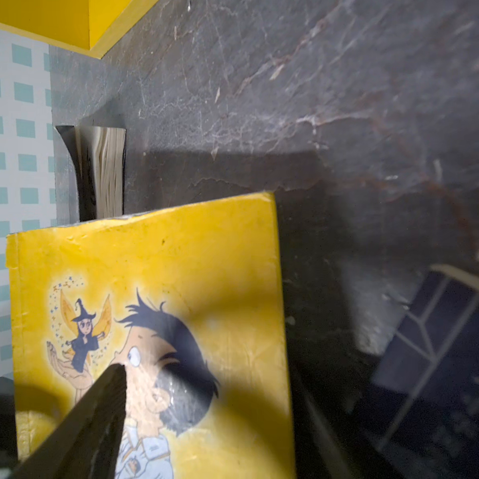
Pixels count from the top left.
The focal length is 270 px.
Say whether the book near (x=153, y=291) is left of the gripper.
yes

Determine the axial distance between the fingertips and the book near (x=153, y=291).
Around 1.9 cm to go.

